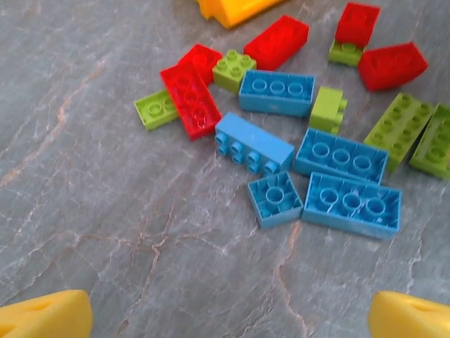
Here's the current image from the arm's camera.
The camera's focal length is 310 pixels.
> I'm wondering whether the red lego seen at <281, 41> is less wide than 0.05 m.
yes
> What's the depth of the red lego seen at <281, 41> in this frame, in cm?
about 30.8 cm
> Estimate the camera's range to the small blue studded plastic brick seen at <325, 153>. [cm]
about 24.8 cm
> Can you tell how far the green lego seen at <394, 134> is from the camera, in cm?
about 24.9 cm
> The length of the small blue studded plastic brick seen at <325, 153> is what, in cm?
about 6.3 cm
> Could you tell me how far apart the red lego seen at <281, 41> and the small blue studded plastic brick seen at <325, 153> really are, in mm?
about 134 mm
